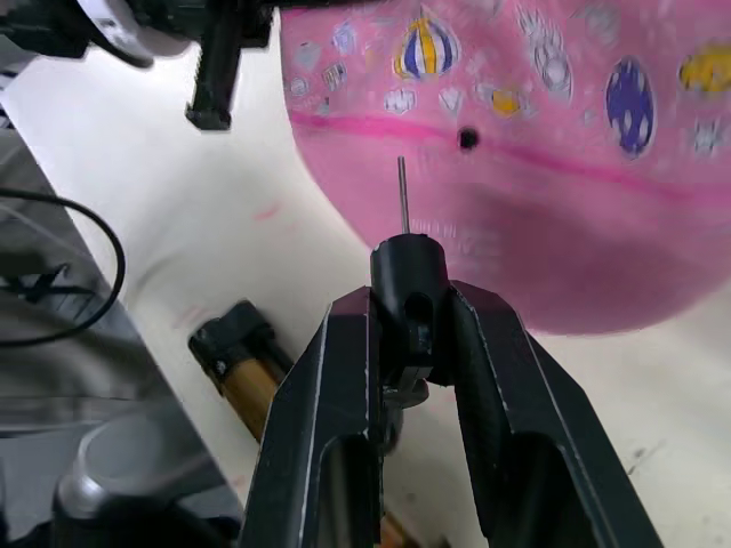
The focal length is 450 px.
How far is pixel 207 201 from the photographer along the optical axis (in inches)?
12.72

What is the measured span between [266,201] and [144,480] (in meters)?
0.237

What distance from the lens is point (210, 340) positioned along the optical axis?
26.5 cm

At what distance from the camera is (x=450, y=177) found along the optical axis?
0.455 feet

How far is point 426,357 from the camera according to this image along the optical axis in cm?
8.3

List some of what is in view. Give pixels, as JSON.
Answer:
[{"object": "needle", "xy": [402, 193]}]

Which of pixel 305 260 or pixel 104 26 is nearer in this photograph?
pixel 104 26

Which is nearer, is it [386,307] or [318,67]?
[386,307]

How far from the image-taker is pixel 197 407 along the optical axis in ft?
0.855

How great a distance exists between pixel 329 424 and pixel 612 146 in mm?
103

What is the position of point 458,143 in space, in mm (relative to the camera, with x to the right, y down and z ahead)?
(28, -38, 134)

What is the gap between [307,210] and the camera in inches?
11.10

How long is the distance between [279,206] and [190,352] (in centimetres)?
10.9

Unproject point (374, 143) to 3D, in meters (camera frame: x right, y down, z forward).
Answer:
(0.003, -0.042, 0.148)

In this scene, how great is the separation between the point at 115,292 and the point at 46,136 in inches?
10.31

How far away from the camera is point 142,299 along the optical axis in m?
0.315

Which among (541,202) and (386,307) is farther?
(541,202)

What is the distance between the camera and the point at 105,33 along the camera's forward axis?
0.152m
